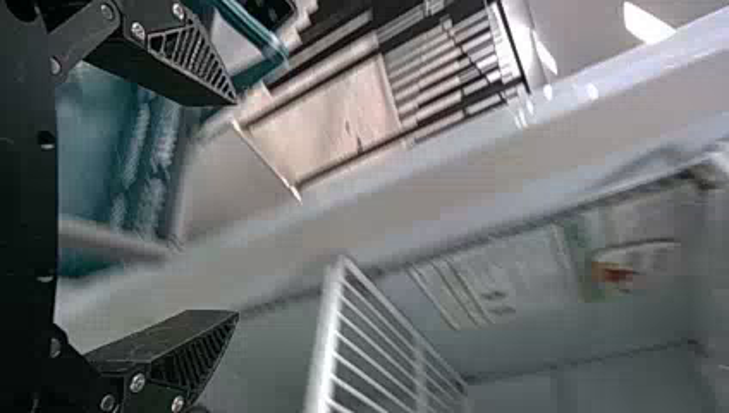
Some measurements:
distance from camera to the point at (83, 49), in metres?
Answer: 0.098
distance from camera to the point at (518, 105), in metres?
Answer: 0.270
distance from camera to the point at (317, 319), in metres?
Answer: 0.432
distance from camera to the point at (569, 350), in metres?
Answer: 0.457
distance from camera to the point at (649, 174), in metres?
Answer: 0.275
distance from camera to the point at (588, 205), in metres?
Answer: 0.298
